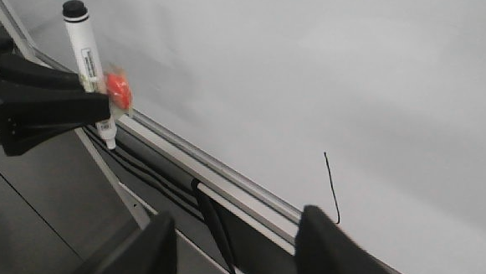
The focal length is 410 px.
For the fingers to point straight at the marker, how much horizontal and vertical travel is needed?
You'd go 104 mm left and 48 mm up.

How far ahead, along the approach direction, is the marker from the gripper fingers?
The marker: 178 mm.

